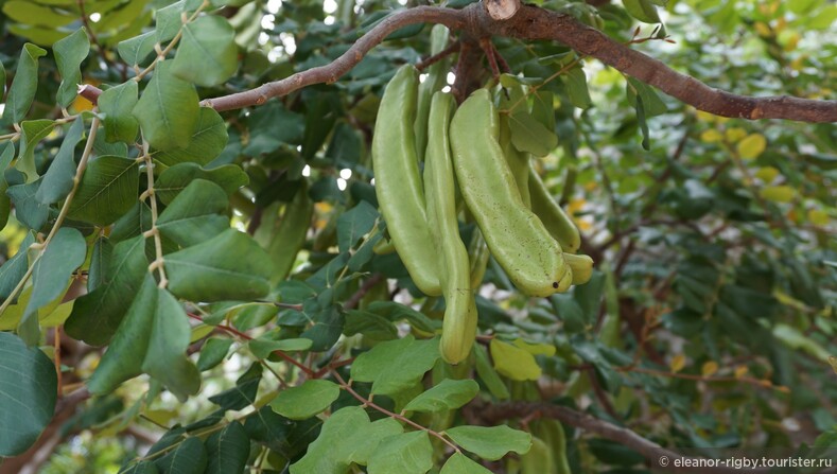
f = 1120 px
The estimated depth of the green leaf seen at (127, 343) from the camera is 50.6 centimeters.
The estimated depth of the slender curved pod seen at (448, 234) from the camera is 58.5 centimeters.
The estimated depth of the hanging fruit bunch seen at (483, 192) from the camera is 59.1 centimeters.
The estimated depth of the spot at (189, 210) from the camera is 54.3 centimeters.
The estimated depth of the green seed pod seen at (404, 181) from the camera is 62.6 centimeters.
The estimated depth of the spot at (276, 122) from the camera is 81.0 centimeters.
